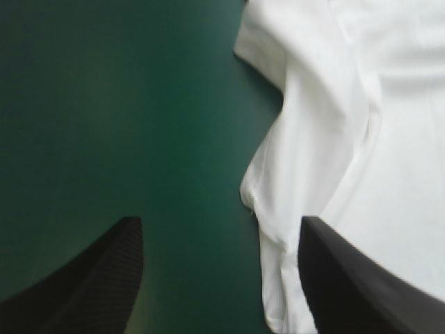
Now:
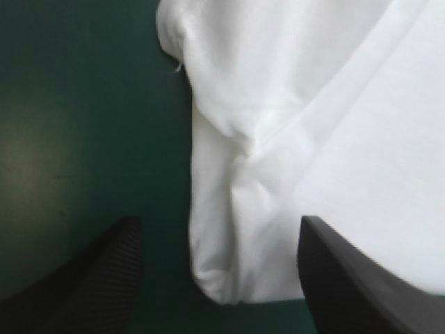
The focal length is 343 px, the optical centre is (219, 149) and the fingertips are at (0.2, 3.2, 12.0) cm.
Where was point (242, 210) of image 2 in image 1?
[287, 282]
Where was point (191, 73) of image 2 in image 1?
[257, 214]
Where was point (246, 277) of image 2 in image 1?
[293, 319]
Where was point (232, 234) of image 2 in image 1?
[284, 296]
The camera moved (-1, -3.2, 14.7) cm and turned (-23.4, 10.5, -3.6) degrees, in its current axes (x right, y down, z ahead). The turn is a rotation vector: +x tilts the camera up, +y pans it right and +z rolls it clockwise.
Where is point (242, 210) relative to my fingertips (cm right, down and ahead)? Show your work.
In image 1: (287, 282)
Lens distortion: small
With the camera's turn undone = (287, 282) rotated by (23.4, -10.5, 3.6) degrees = (217, 136)
Shift in y = 136 - 210 = -74 px
Pixels from centre = 136 - 149 = -13 px
Depth = (focal length * move down - pixels from centre * move ahead) / shift = (343 * (-3.2) - (-13) * 14.7) / (-74) = (-1097.6 - (-191.1)) / (-74) = -906.5 / (-74) = 12.2 cm
Right of the camera = (x - centre x) * depth / focal length = (242 - 219) * 12.2 / 343 = 0.8 cm
Down from the camera = (y - centre y) * depth / focal length = (210 - 149) * 12.2 / 343 = 2.2 cm
From the fingertips = (right, down, depth) - fingertips = (0.8, 2.2, 12.2) - (0.2, 3.2, 12.0) = (0.6, -1.0, 0.2) cm
Is that point where the fingertips would close? maybe
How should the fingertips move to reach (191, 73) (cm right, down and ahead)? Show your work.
In image 1: (257, 214)
Lens distortion: small
With the camera's turn undone = (257, 214) rotated by (23.4, -10.5, 3.6) degrees = (193, 72)
Shift in x = 193 - 191 = 2 px, too small to triangulate
Depth ≈ 11.0 cm
Right of the camera = (x - centre x) * depth / focal length = (191 - 219) * 11.0 / 343 = -0.9 cm
Down from the camera = (y - centre y) * depth / focal length = (73 - 149) * 11.0 / 343 = -2.4 cm
From the fingertips = (right, down, depth) - fingertips = (-0.9, -2.4, 11.0) - (0.2, 3.2, 12.0) = (-1.1, -5.6, -1.0) cm
Is that point where the fingertips would close? no
